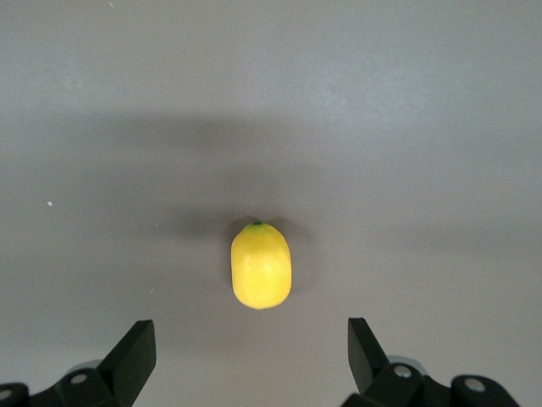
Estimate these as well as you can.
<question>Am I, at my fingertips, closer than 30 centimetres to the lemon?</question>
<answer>yes</answer>
